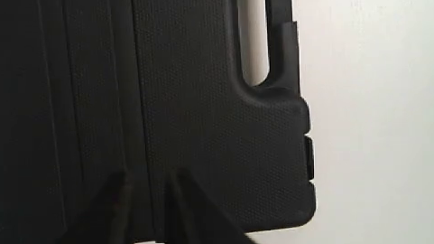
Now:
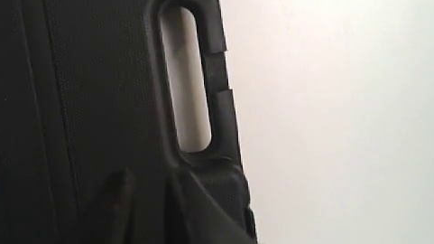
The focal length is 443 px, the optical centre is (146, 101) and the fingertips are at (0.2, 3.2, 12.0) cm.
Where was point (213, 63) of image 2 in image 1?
out of view
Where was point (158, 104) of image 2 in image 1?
[229, 40]
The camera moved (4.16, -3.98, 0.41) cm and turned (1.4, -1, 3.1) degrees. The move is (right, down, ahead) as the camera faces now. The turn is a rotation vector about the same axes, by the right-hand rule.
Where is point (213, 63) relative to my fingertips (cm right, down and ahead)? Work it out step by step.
Match in image 1: out of view, so can't triangulate
Depth by eye ≈ 26.8 cm
Right of the camera = (x − centre x) × depth ÷ focal length = (213 − 146) × 26.8 ÷ 443 = 4.1 cm
Down from the camera = (y − centre y) × depth ÷ focal length = (63 − 101) × 26.8 ÷ 443 = -2.3 cm
From the fingertips = (right, down, depth) − fingertips = (4.1, -2.3, 26.8) − (0.2, 3.2, 12.0) = (3.9, -5.5, 14.8) cm
Between the fingers? no
